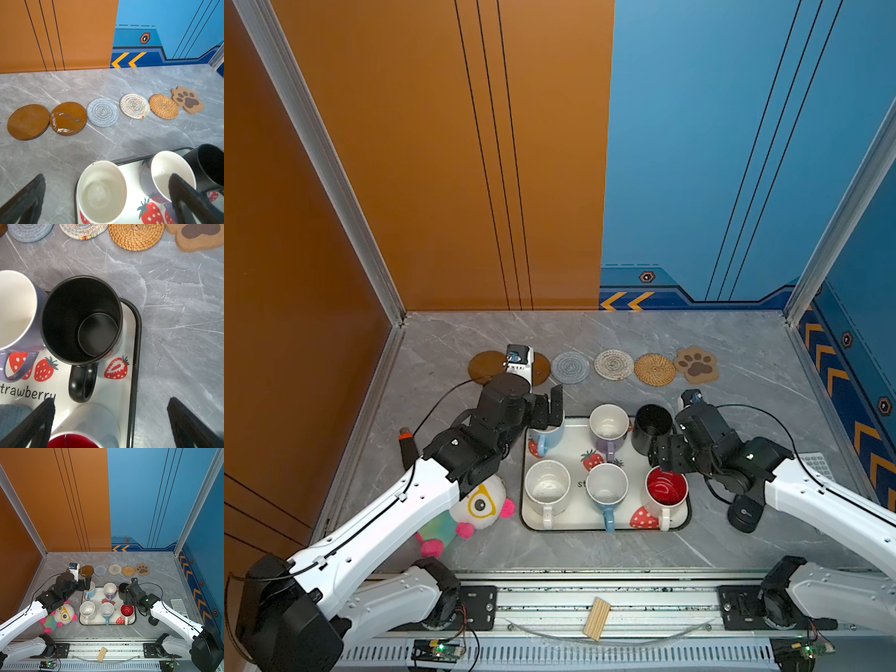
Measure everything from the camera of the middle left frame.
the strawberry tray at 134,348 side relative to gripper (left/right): right
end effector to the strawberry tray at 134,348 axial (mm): 98
